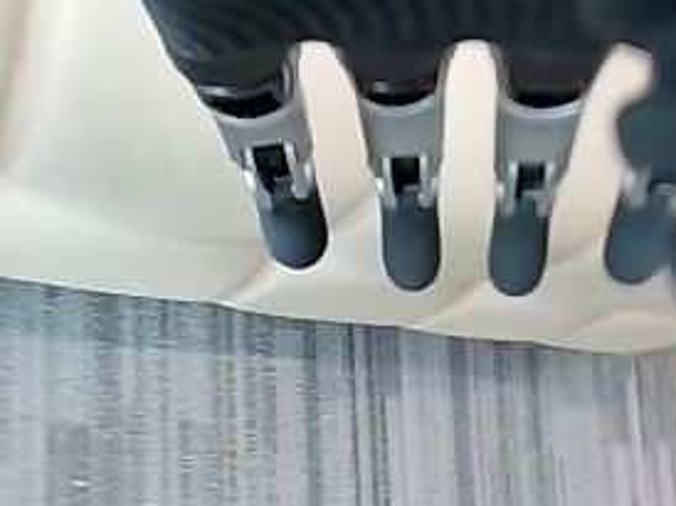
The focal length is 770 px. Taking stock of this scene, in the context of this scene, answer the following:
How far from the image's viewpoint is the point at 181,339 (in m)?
0.680

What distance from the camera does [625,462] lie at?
0.885m

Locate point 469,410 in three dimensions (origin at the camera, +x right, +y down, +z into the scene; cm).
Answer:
(13.5, 16.5, 80.4)

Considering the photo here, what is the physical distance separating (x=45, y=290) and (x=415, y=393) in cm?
33.2

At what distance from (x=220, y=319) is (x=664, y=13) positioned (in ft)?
2.181

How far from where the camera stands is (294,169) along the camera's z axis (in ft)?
0.577

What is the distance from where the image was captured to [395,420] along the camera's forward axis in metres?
0.763

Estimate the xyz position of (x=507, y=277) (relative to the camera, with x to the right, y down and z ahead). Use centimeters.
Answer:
(4.2, 0.5, 19.4)

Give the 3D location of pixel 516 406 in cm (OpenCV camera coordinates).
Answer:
(19.3, 16.7, 83.2)

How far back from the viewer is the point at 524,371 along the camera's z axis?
846 millimetres

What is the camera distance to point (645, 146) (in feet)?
0.205

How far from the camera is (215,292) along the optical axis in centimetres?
66.0

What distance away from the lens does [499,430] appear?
81.4 centimetres

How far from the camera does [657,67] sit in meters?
0.061
